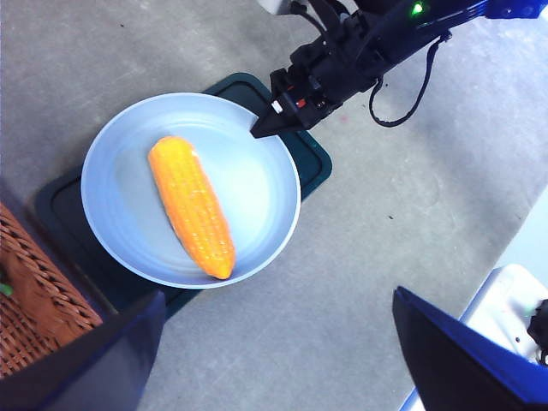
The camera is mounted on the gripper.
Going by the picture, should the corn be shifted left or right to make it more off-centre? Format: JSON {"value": "left"}
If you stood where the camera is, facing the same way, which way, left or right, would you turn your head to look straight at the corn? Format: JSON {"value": "left"}
